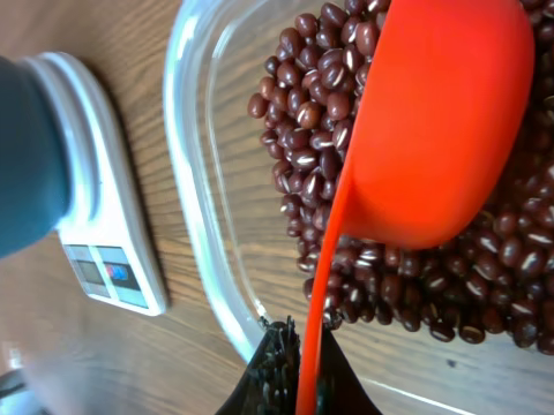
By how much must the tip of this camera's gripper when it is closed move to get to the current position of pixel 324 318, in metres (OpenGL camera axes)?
(0.007, -0.001, -0.023)

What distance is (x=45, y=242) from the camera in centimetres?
53.2

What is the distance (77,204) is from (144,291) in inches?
3.22

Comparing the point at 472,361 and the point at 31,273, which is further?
the point at 31,273

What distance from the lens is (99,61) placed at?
0.30 m

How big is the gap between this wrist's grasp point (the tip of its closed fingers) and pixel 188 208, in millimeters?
52

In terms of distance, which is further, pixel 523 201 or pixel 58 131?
pixel 58 131

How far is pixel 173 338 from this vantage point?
1.064 ft

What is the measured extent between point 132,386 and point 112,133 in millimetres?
296

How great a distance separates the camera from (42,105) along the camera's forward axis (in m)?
0.27

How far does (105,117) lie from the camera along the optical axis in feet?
0.92

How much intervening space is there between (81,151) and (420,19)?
0.855 feet

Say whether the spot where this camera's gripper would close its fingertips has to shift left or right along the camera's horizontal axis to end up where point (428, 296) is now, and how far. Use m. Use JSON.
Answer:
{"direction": "right", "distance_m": 0.036}

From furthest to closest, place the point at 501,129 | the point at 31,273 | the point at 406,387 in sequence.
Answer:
the point at 31,273, the point at 406,387, the point at 501,129

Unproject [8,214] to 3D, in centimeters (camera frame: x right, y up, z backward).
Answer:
(-17.0, -0.5, -25.2)

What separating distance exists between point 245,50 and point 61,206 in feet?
0.63

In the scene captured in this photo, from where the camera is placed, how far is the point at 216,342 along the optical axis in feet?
0.91

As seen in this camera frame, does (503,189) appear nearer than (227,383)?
Yes

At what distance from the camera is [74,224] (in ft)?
1.02

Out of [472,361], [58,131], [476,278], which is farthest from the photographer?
[58,131]

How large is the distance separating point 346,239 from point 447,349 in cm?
7.3

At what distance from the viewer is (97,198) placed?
0.963ft

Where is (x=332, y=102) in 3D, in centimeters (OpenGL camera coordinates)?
(1.7, 3.1, -10.8)

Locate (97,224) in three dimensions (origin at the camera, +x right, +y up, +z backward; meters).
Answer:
(-0.142, -0.013, -0.311)

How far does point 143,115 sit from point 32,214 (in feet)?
0.33

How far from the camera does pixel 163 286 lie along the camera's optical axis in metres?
0.31

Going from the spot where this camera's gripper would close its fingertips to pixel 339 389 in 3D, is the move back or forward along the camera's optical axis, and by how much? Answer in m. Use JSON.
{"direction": "back", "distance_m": 0.034}
